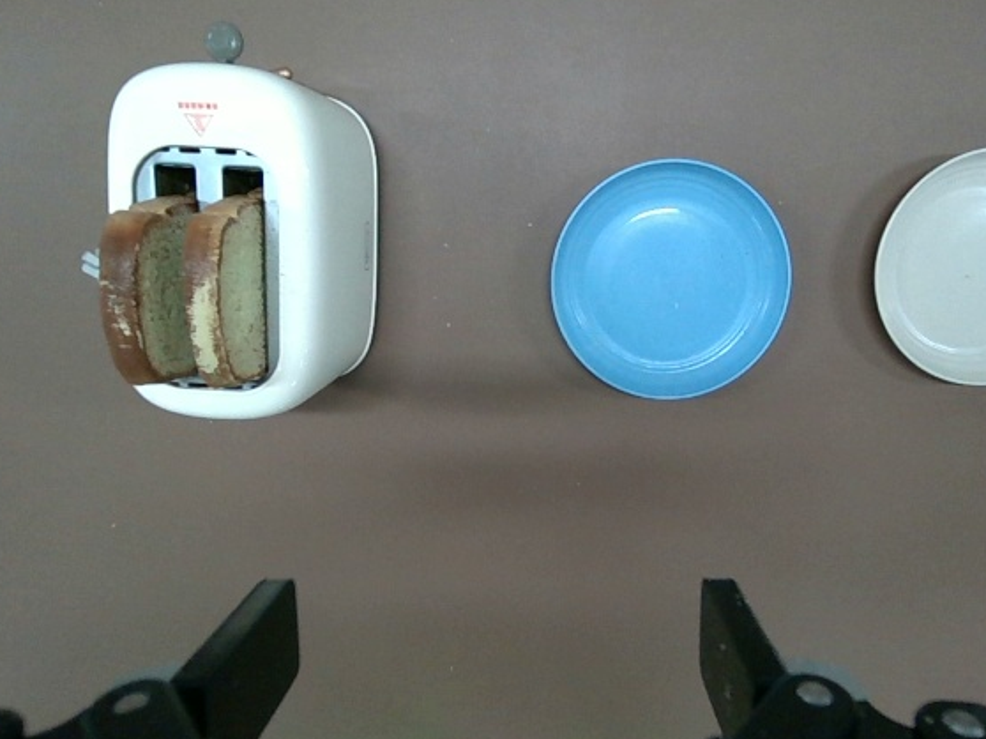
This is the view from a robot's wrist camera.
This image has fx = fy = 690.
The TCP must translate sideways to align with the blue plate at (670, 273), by 11.6 cm right.
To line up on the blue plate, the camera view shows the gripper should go up.
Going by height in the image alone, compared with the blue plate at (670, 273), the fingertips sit lower.
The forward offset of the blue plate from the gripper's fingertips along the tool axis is 42.5 cm.
